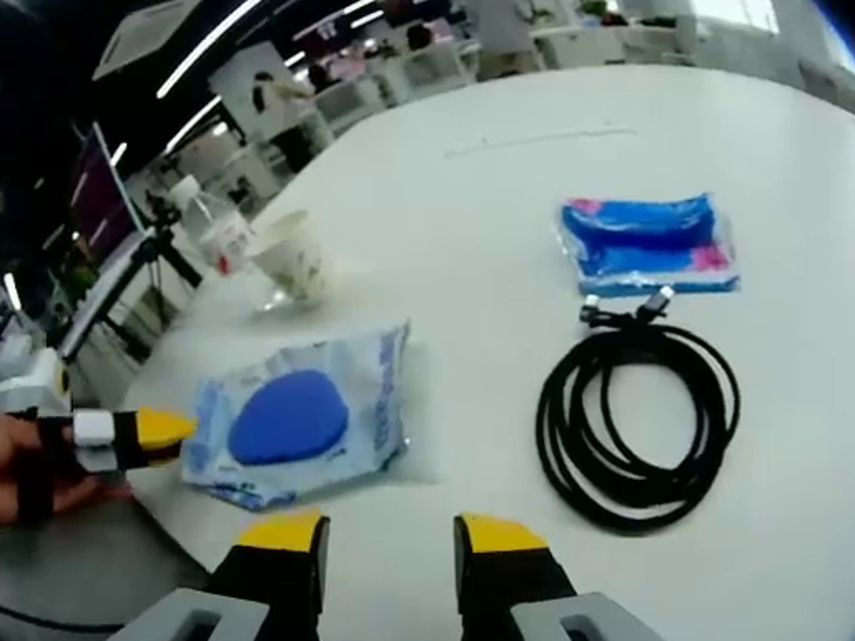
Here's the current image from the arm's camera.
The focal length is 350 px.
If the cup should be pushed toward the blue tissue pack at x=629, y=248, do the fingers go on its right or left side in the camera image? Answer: Left.
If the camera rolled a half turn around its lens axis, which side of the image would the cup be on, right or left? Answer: Right.
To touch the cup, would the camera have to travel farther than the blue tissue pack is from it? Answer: Yes.
